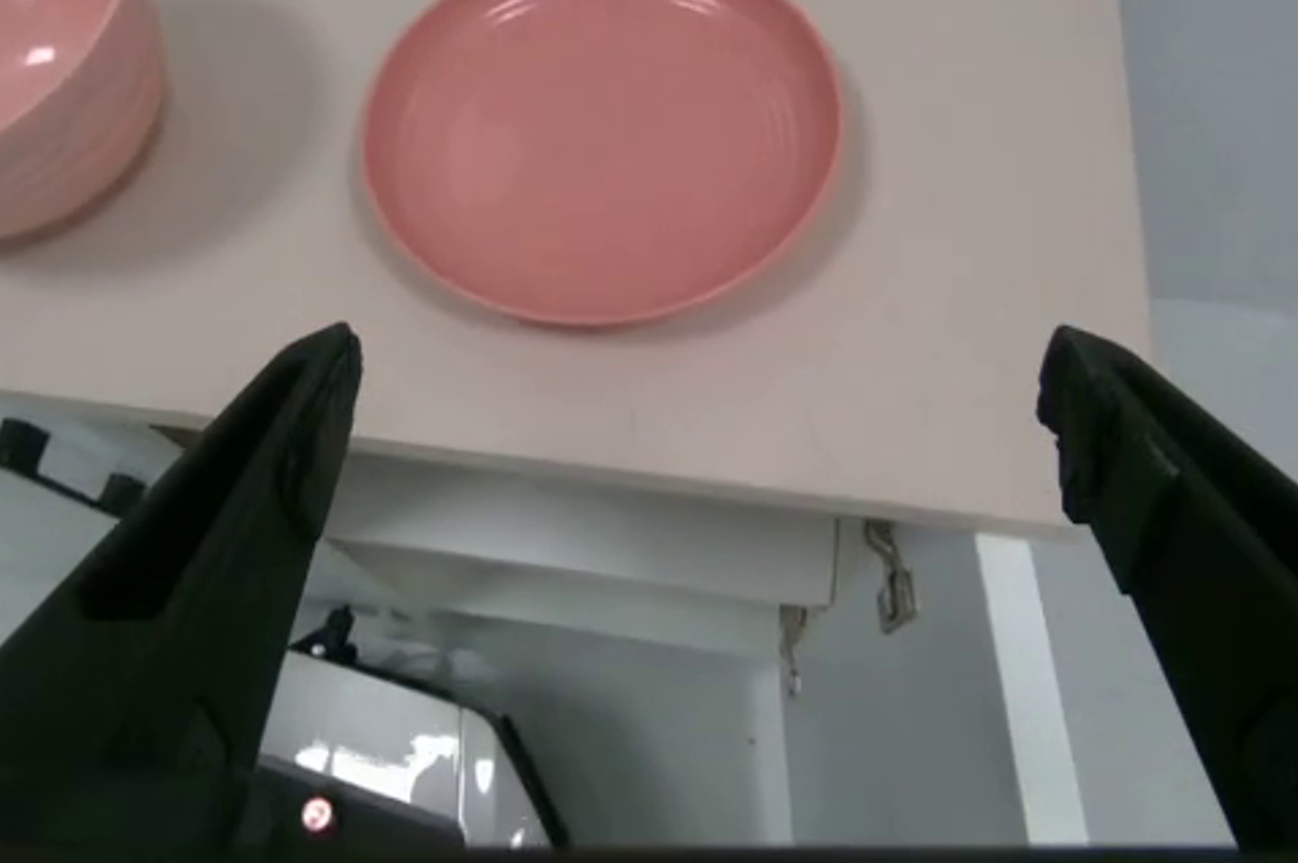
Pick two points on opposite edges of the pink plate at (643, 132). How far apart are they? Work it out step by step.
Real span ≈ 17.4 cm
Edge pixels: (362, 132), (840, 132)
Apparent span = 840 - 362 = 478 px
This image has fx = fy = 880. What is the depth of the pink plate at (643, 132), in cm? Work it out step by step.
Distance from the camera = focal length × real span / apparent span = 880 × 17.4 / 478 = 32.0 cm
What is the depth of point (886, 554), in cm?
38.5
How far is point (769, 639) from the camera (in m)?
0.84
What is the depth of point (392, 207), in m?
0.32
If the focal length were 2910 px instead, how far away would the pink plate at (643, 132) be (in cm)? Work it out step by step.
Distance from the camera = focal length × real span / apparent span = 2910 × 17.4 / 478 = 105.9 cm
